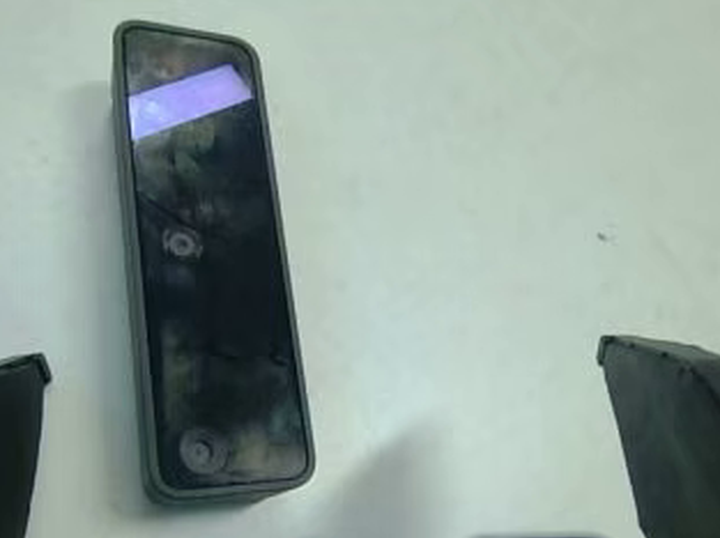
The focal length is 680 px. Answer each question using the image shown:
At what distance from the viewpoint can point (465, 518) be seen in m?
0.136

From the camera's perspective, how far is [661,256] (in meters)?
0.199

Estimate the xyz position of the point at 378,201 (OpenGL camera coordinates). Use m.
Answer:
(0.004, 0.015, -0.165)

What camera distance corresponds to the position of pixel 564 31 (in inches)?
8.84

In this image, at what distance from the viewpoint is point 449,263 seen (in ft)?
0.542

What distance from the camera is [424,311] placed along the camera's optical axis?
156mm

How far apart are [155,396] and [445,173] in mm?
99

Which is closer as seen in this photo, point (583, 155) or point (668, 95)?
point (583, 155)

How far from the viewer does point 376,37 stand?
18.8cm

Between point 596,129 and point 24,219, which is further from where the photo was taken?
point 596,129

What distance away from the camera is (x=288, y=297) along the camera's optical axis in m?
0.124

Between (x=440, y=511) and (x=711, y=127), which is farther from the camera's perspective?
(x=711, y=127)

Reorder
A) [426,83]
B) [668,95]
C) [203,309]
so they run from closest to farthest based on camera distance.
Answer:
[203,309] → [426,83] → [668,95]

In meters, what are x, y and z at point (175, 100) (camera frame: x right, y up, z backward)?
(-0.034, 0.031, -0.132)

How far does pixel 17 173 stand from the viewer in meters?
0.131

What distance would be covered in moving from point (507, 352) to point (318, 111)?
72 mm

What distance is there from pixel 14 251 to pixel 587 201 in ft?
0.474

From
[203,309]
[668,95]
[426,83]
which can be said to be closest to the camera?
[203,309]

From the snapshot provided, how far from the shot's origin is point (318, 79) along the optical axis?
173mm

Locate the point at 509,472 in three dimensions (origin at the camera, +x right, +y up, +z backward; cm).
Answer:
(3.3, -4.4, -14.6)

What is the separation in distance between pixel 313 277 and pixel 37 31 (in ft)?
0.245

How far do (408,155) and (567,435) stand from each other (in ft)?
0.254

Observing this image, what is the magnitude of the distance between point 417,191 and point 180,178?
0.065m
